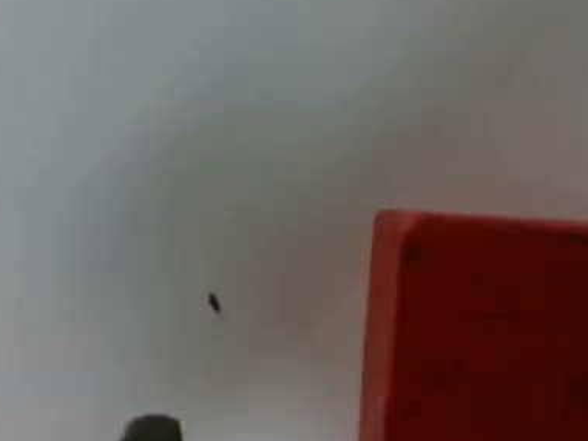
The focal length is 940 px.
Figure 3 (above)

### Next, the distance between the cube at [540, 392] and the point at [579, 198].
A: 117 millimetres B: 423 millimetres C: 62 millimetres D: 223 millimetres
C

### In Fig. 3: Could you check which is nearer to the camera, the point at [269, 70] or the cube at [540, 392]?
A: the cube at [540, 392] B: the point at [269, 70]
A

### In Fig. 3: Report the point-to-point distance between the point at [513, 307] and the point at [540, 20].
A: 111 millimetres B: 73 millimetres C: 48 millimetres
B

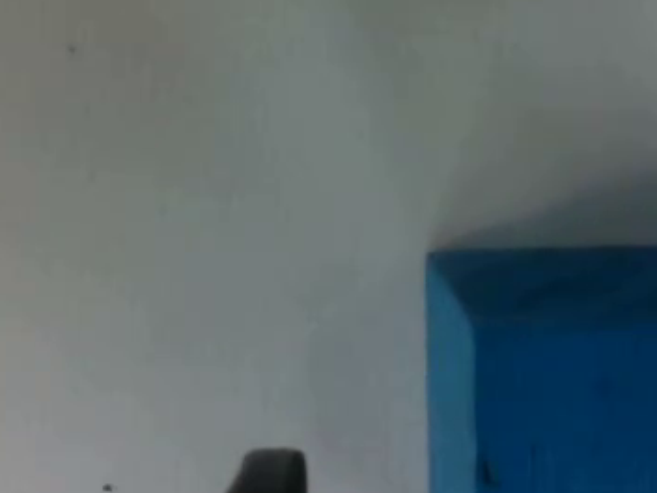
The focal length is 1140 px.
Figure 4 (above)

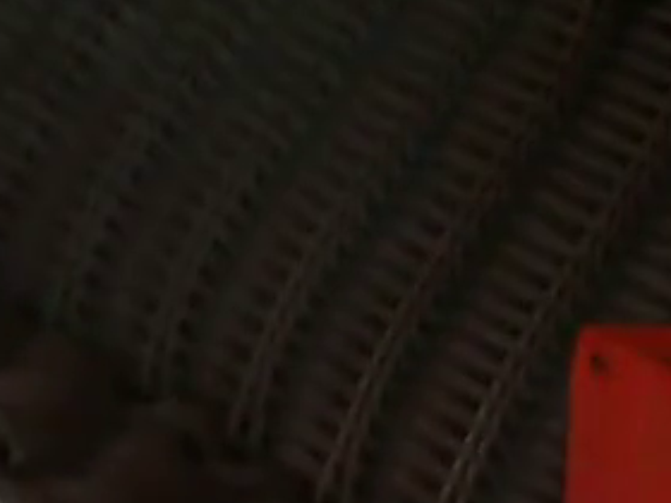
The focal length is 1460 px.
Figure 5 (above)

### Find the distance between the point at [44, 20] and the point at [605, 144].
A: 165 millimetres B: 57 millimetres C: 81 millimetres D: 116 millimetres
D

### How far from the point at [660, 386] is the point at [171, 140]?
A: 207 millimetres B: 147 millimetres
A

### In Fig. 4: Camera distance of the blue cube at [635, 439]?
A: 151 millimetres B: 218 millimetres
A

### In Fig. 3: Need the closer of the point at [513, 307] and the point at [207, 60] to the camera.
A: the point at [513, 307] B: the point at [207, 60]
A

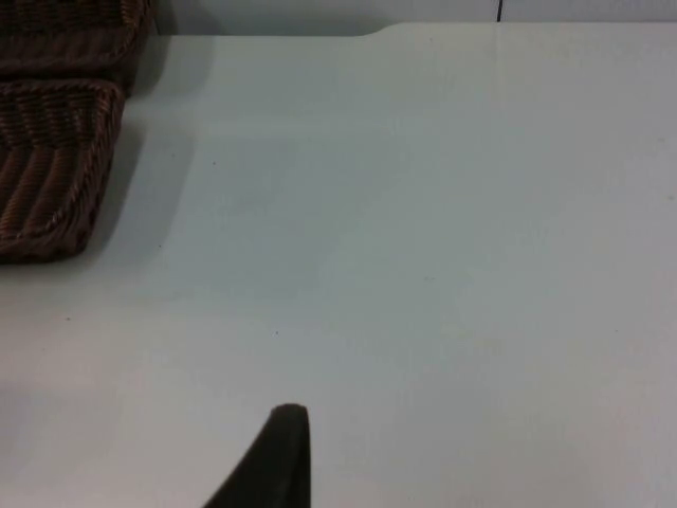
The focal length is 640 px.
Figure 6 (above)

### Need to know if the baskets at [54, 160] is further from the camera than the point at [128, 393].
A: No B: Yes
B

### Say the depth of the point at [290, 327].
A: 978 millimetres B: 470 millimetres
B

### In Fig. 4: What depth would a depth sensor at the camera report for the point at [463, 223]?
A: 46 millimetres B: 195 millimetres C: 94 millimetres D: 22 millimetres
B

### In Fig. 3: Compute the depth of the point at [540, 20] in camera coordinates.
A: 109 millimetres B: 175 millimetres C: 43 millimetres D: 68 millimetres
B

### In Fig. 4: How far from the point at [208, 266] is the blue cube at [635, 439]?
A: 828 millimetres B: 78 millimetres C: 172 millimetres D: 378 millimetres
B

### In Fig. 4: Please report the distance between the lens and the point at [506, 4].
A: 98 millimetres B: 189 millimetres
B

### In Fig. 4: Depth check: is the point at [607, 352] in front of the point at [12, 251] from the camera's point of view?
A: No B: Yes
B

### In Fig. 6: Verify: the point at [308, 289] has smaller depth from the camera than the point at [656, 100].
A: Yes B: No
A

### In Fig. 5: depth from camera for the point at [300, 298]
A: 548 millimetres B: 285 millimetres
B

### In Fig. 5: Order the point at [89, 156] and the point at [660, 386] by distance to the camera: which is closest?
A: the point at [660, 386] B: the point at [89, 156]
A

